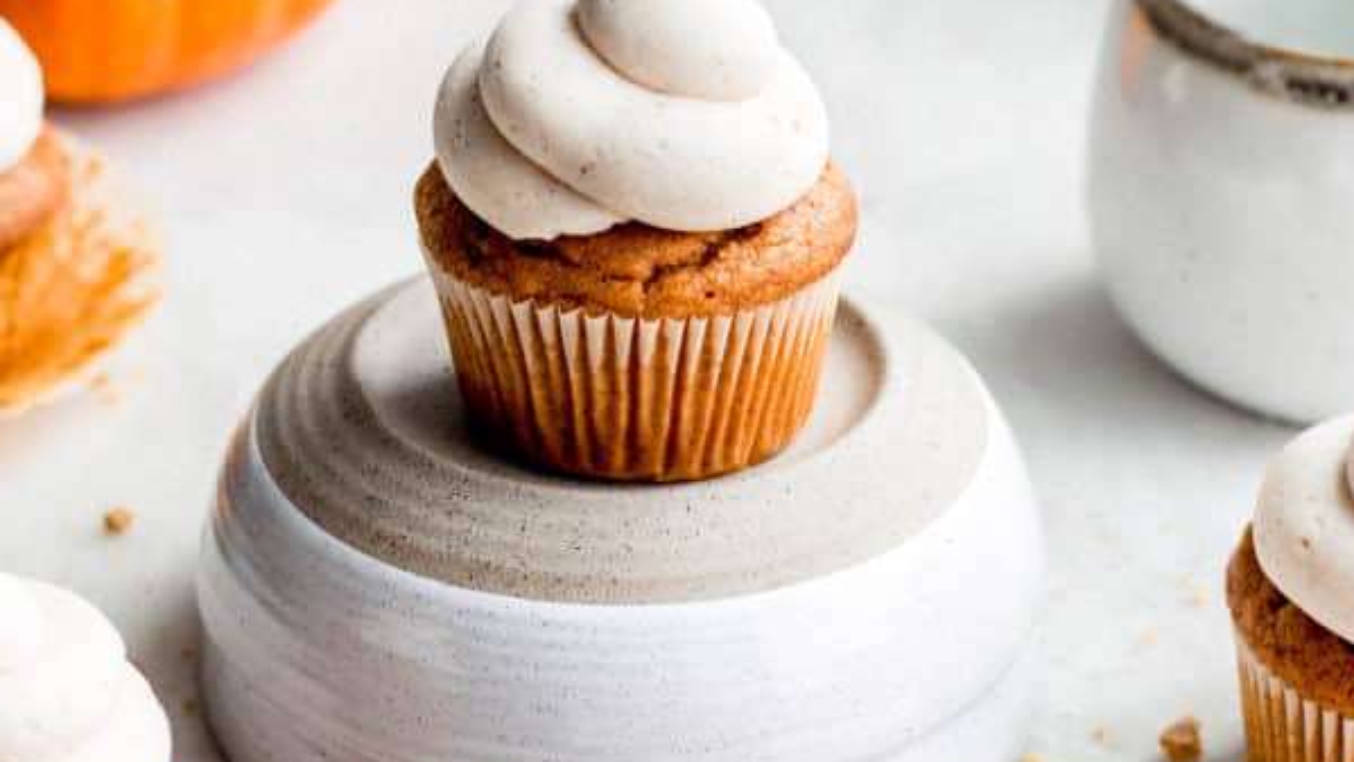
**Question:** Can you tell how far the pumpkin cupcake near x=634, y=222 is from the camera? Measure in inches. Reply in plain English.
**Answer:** From where the picture was taken, the pumpkin cupcake near x=634, y=222 is about 34 in away.

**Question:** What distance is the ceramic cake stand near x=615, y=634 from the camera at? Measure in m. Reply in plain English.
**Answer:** The camera sees the ceramic cake stand near x=615, y=634 at a depth of 0.85 m.

